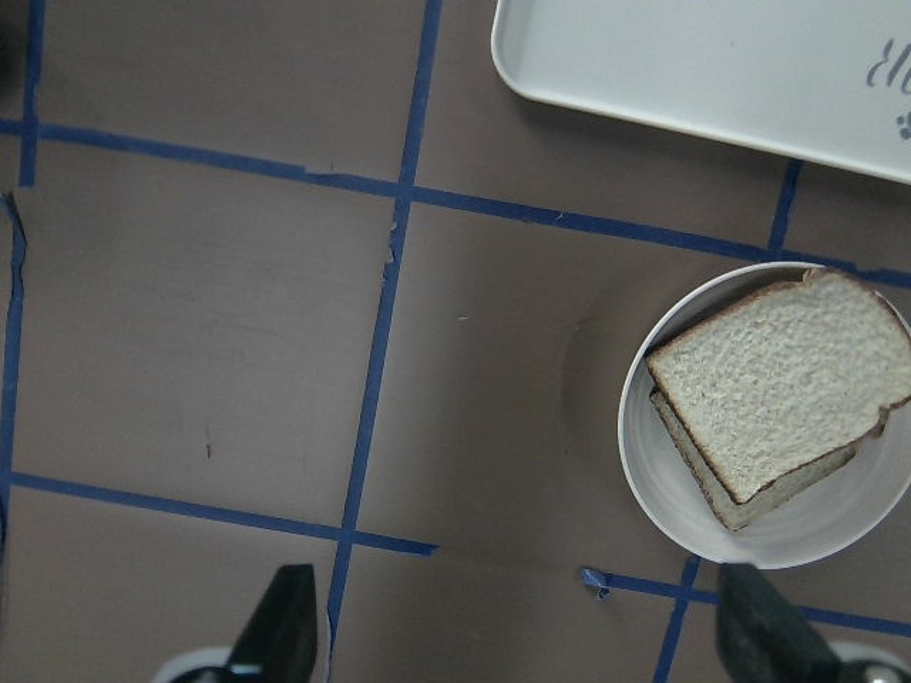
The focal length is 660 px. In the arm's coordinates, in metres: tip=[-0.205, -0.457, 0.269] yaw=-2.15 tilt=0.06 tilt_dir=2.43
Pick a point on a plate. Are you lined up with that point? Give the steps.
Plate: at (840, 508)
Where the gripper would land: (481, 358)
Offset right in the image ≈ 0.242 m
Offset up in the image ≈ -0.103 m
Image right, in the arm's axes = (cos(yaw), sin(yaw)) = (cos(-2.15), sin(-2.15)) = (-0.547, -0.837)
Image up, in the arm's axes = (-sin(yaw), cos(yaw)) = (0.837, -0.547)
Move = offset right · image right + offset up · image up = 0.242 · (-0.547, -0.837) + (-0.103) · (0.837, -0.547) = (-0.219, -0.146) m
Goal = tip + move = (-0.205, -0.457) + (-0.219, -0.146) = (-0.424, -0.603) m
Distance to move = √((-0.219)² + (-0.146)²) = 0.263 m
Lined up (within 0.02 m)? 0.263 ≥ 0.02, so no
